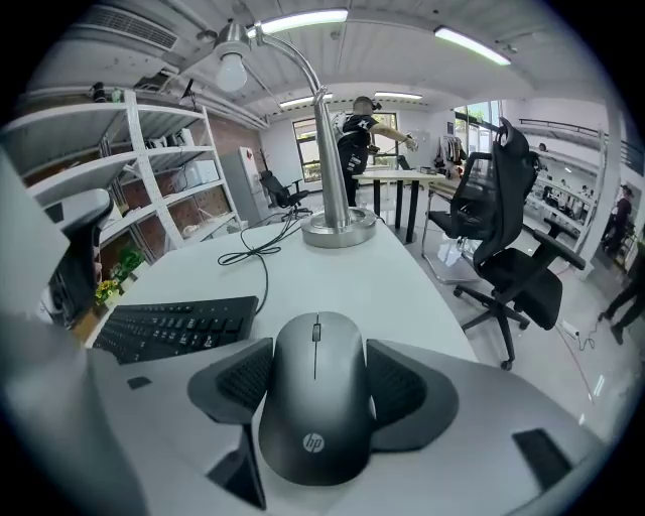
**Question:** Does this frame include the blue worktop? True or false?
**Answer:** False

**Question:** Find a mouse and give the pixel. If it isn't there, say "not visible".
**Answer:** column 314, row 399

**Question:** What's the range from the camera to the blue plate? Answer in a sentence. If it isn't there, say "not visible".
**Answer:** not visible

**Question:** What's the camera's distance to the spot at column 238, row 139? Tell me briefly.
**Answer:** Maybe 2.89 metres.

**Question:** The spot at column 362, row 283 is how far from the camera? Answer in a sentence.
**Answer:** It's roughly 0.19 metres from the lens.

